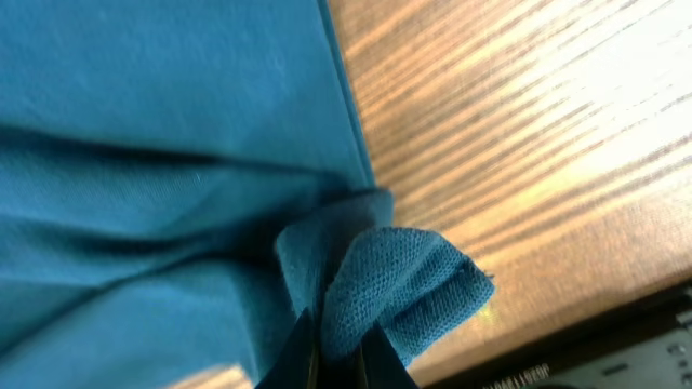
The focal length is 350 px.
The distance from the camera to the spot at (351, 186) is 176 millimeters.
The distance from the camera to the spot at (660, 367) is 212 millimeters.
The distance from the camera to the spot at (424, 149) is 166 millimeters.
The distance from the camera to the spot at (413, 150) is 166 millimeters.
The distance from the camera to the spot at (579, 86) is 152 millimeters.
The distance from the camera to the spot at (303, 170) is 172 millimeters.
